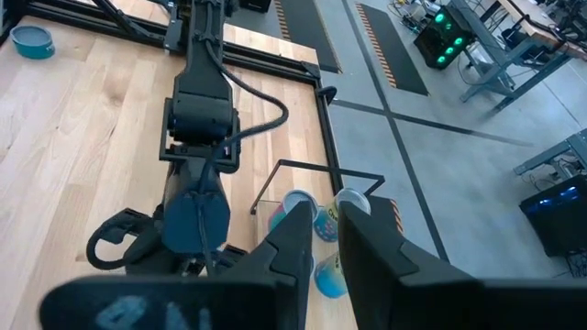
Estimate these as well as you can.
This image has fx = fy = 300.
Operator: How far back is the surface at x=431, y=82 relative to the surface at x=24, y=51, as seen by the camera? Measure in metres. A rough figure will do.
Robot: 2.5 metres.
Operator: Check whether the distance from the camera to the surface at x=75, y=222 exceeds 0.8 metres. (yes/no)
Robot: No.
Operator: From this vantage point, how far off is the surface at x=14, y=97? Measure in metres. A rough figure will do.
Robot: 0.6 metres.
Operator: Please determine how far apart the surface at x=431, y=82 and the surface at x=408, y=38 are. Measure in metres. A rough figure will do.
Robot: 0.8 metres.
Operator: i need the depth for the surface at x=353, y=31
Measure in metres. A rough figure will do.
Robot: 3.2 metres.
